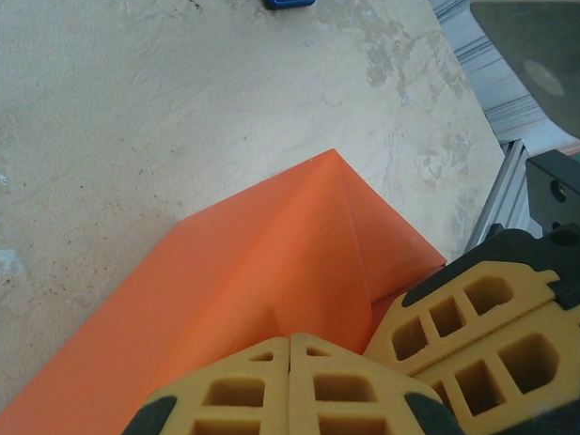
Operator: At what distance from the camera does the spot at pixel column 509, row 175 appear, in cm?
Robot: That's 57.7 cm.
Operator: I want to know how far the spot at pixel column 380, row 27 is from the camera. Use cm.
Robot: That's 42.1 cm.
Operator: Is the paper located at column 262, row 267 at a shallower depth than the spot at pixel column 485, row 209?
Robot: yes
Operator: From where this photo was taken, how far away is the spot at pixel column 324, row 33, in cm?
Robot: Looks like 36.0 cm.
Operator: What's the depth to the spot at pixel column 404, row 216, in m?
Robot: Maybe 0.392 m.
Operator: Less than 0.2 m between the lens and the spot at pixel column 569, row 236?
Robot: yes
